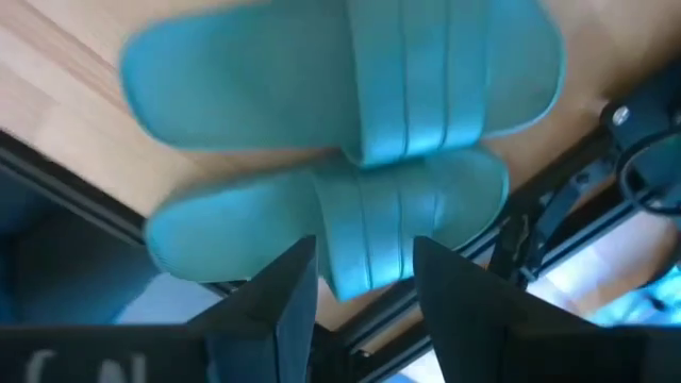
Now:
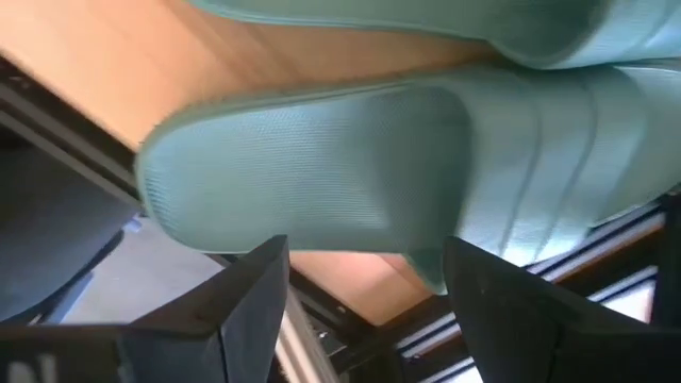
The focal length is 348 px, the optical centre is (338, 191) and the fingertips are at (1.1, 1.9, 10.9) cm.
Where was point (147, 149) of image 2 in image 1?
[150, 219]
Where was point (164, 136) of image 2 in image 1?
[161, 211]
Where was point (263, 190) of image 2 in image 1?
[224, 240]
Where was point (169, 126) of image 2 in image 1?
[168, 203]
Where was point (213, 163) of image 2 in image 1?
[192, 224]
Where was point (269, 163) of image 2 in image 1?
[224, 223]
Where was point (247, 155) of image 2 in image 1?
[212, 219]
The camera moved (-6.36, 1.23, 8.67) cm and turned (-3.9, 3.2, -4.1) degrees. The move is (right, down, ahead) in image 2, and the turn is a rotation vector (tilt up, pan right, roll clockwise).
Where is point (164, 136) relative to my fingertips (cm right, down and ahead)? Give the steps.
Match in image 1: (161, 211)
Lens distortion: small
Without the rotation = (161, 211) rotated by (3.9, -3.2, 4.1) degrees = (136, 174)
Parallax in y = 174 - 136 = 38 px
Pixels from centre = 174 - 191 = -17 px
Depth = (focal length * move down - pixels from centre * move ahead) / parallax = (348 * 1.23 - (-17) * 8.67) / 38 = (428.04 - (-147.39)) / 38 = 575.43 / 38 = 15.1 cm
Right of the camera = (x - centre x) * depth / focal length = (164 - 338) * 15.1 / 348 = -7.5 cm
Down from the camera = (y - centre y) * depth / focal length = (136 - 191) * 15.1 / 348 = -2.4 cm
Offset = (right, down, depth) - fingertips = (-7.5, -2.4, 15.1) - (1.1, 1.9, 10.9) = (-8.6, -4.3, 4.2) cm
Between the fingers? no
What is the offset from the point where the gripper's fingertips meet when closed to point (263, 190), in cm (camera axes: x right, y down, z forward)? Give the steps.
Match in image 1: (224, 240)
Lens distortion: small
Without the rotation = (224, 240) rotated by (3.9, -3.2, 4.1) degrees = (200, 208)
Parallax in x = 200 - 263 = -63 px
Pixels from centre = 200 - 338 = -138 px
Depth = (focal length * move right - pixels from centre * move ahead) / parallax = (348 * (-6.36) - (-138) * 8.67) / (-63) = (-2213.28 - (-1196.46)) / (-63) = -1016.82 / (-63) = 16.1 cm
Right of the camera = (x - centre x) * depth / focal length = (263 - 338) * 16.1 / 348 = -3.5 cm
Down from the camera = (y - centre y) * depth / focal length = (190 - 191) * 16.1 / 348 = 0.0 cm
Offset = (right, down, depth) - fingertips = (-3.5, 0.0, 16.1) - (1.1, 1.9, 10.9) = (-4.6, -1.9, 5.2) cm
Between the fingers? no
